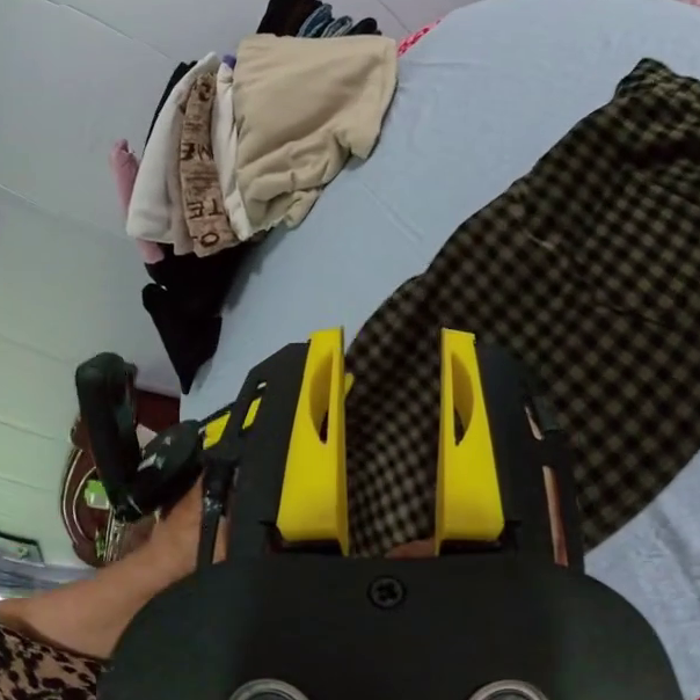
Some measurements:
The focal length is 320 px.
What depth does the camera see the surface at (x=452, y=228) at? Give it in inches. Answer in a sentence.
The surface at (x=452, y=228) sits 16.1in from the camera.
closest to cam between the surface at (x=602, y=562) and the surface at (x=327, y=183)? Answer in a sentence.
In the depth comparison of the surface at (x=602, y=562) and the surface at (x=327, y=183), the closer one is the surface at (x=602, y=562).
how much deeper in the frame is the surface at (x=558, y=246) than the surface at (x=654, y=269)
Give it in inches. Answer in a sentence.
With the surface at (x=654, y=269) set to zero depth, the surface at (x=558, y=246) sits at 2.9in.
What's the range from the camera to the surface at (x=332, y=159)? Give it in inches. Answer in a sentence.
The camera sees the surface at (x=332, y=159) at a depth of 27.5in.
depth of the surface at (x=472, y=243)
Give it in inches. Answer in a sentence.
In this image, the depth of the surface at (x=472, y=243) is roughly 12.6in.
